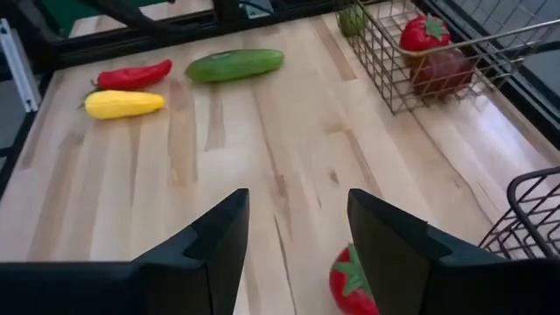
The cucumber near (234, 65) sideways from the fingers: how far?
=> 8.2 centimeters to the left.
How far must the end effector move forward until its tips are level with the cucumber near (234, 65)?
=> 38.4 centimeters.
